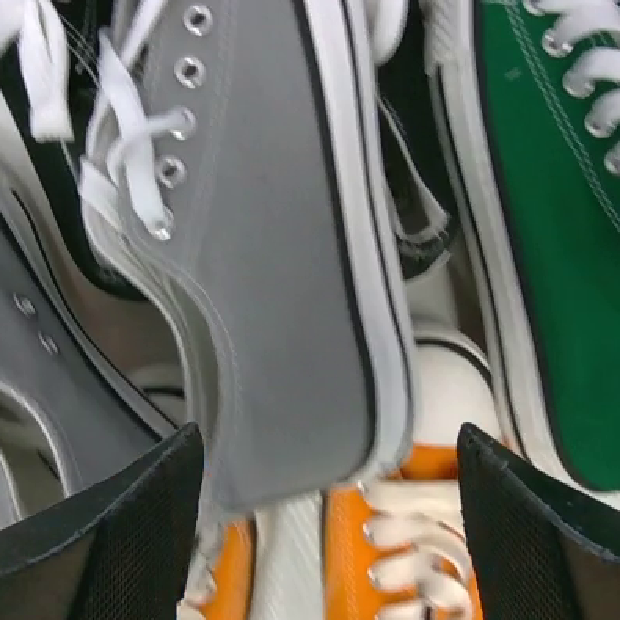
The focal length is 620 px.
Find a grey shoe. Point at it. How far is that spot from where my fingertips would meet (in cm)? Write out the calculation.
Where the fingertips would meet: pixel (327, 439), depth ≈ 14.9 cm
Grey shoe: pixel (234, 193), depth ≈ 18.8 cm
Forward = object depth - fingertip depth = 18.8 - 14.9 = 3.9 cm
Right of the fingertips ≈ -2.9 cm
Down from the fingertips ≈ -7.0 cm
Straight-line distance = sqrt(forward^2 + right^2 + down^2) = sqrt(3.9^2 + (-2.9)^2 + (-7.0)^2) = 8.5 cm
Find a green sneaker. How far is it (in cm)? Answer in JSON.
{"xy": [605, 335], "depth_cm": 21.8}
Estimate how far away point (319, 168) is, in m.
0.192
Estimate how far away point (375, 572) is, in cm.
23.4
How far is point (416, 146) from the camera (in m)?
0.226
